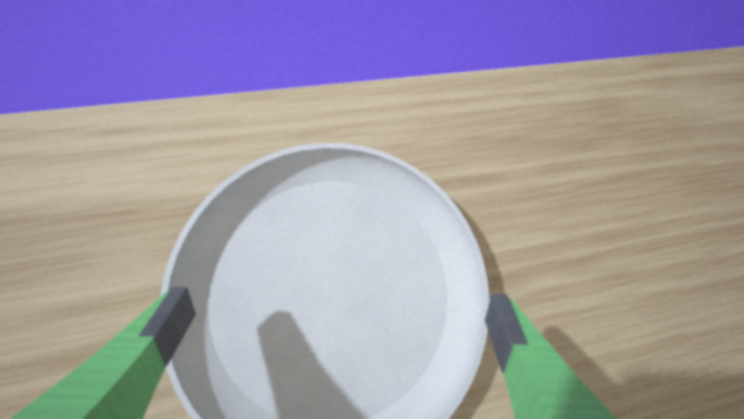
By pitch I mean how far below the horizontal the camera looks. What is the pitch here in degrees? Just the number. 77
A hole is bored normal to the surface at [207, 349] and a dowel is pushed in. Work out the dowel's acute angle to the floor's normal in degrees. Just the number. 25
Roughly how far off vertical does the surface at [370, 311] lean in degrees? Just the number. 90
